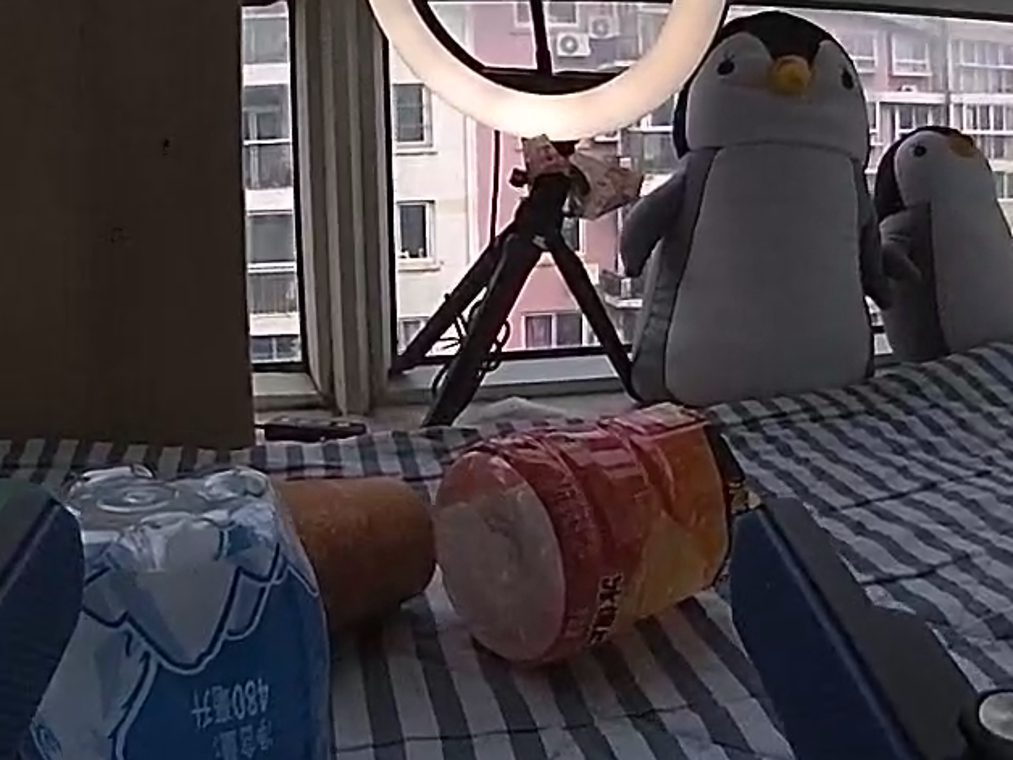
Operator: The red-orange noodle cup and the blue bottle: which of them is farther from the lens? Format: JSON
Robot: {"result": "red-orange noodle cup"}
Operator: Looking at this picture, how long is the red-orange noodle cup? Report lengths in cm. Format: JSON
Robot: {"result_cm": 12.0}
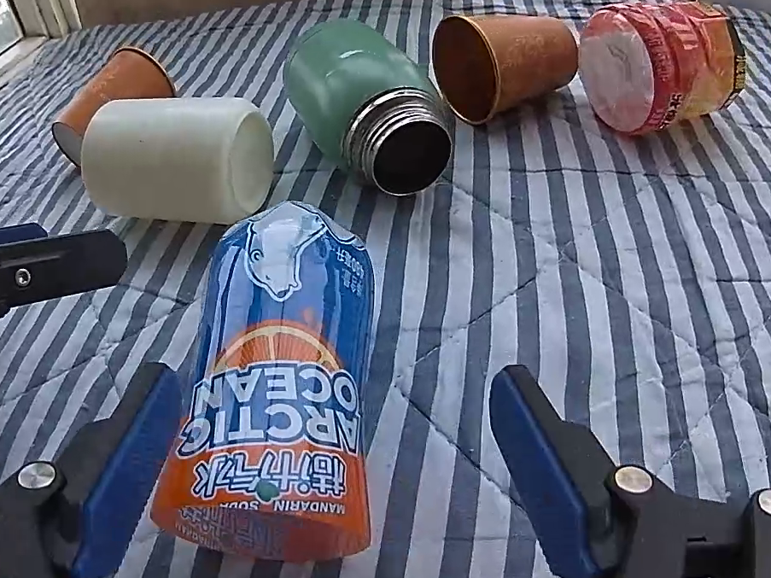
Operator: The blue-and-orange Arctic Ocean cup @ (x=284, y=392) and the white cylinder cup @ (x=178, y=170): which of them is farther from the lens? Format: JSON
Robot: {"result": "white cylinder cup"}
